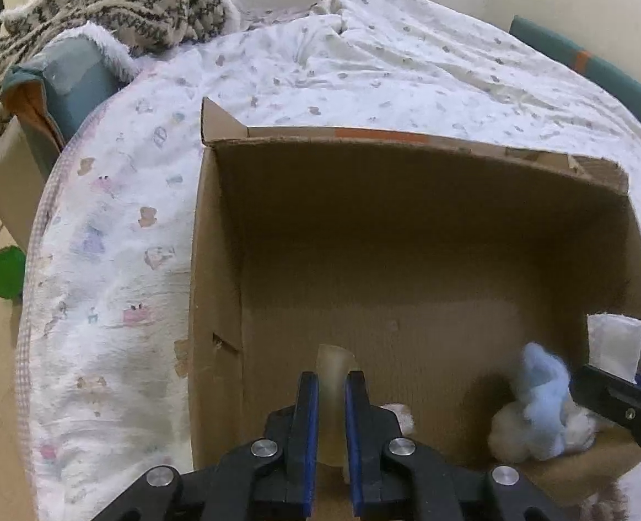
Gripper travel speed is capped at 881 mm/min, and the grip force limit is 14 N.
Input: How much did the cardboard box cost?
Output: Can't tell from the photo
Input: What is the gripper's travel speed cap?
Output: 881 mm/min
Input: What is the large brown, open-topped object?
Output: A cardboard box
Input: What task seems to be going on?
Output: Moving items into or out of a box
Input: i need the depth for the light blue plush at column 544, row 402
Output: 158 mm
